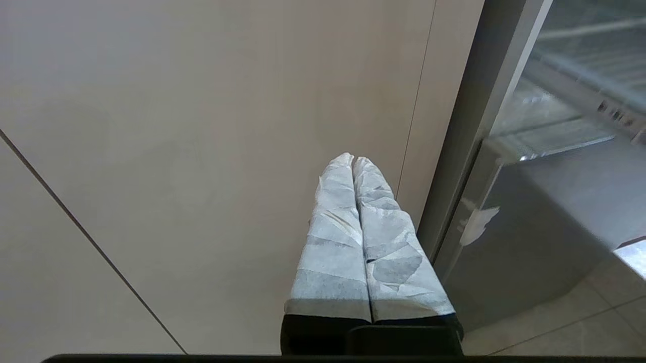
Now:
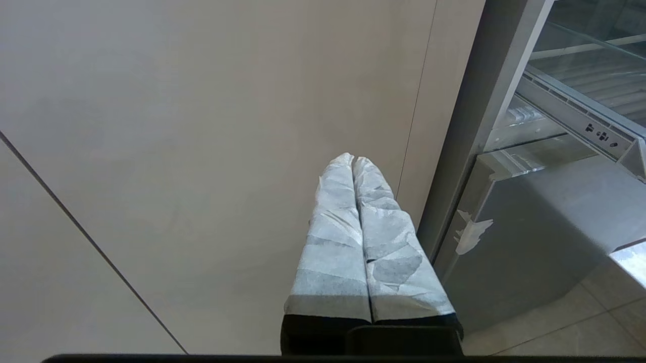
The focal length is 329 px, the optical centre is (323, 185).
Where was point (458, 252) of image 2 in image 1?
[462, 243]
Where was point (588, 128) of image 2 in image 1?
[600, 108]
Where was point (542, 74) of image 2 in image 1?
[551, 53]
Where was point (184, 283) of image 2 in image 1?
[179, 273]
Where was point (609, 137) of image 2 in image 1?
[623, 115]
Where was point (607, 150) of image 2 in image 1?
[621, 129]
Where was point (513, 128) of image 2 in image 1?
[520, 112]
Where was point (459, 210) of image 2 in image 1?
[464, 199]
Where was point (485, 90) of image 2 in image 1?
[492, 71]
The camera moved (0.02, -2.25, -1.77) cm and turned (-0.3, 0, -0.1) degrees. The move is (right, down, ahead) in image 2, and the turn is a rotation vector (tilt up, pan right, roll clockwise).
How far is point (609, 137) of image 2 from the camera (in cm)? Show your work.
Same point in image 1: (623, 115)
Lens distortion: small
Without the rotation = (623, 115) rotated by (0.3, 0, 0.1) degrees = (623, 114)
Disparity in y = 114 − 137 = -23 px
Pixels from centre = 114 − 185 = -71 px
Depth = (focal length × move down − pixels from centre × move ahead) / disparity = (329 × (-2.25) − (-71) × (-1.77)) / (-23) = (-740.25 − 125.67) / (-23) = -865.92 / (-23) = 37.6 cm
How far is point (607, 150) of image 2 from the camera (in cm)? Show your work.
Same point in image 1: (621, 129)
Lens distortion: small
Without the rotation = (621, 129) rotated by (0.3, 0, 0.1) degrees = (621, 128)
Disparity in y = 128 − 150 = -22 px
Pixels from centre = 128 − 185 = -57 px
Depth = (focal length × move down − pixels from centre × move ahead) / disparity = (329 × (-2.25) − (-57) × (-1.77)) / (-22) = (-740.25 − 100.89) / (-22) = -841.14 / (-22) = 38.2 cm
